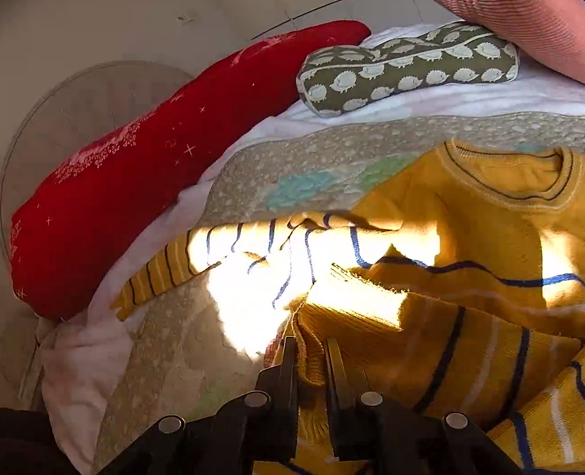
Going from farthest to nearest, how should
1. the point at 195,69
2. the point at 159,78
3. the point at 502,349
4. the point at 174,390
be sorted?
the point at 195,69, the point at 159,78, the point at 174,390, the point at 502,349

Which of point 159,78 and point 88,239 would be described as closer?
point 88,239

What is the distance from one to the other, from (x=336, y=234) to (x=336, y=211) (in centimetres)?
8.8

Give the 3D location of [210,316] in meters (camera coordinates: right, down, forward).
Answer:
(-0.090, 0.084, 0.285)

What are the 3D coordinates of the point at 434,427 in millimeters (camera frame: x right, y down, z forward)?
(38, 50, 55)

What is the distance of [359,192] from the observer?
0.296m

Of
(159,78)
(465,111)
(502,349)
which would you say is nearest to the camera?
(502,349)

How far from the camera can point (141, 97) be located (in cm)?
125.3

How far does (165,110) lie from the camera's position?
19.92 inches

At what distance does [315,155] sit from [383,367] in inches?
12.28

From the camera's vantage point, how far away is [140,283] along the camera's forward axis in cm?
35.4

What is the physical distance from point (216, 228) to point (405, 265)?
0.217m

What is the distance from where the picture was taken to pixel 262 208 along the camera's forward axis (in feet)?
1.221

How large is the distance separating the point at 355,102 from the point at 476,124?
0.684ft

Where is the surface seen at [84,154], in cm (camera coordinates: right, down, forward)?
(-50.2, -21.7, 51.6)

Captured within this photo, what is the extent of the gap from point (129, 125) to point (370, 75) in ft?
1.660

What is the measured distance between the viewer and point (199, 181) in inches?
22.64

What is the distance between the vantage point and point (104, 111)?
108.7 cm

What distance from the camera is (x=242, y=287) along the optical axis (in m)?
0.289

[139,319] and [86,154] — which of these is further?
[86,154]

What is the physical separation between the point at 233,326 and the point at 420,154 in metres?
0.270

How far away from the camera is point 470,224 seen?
19.0 centimetres
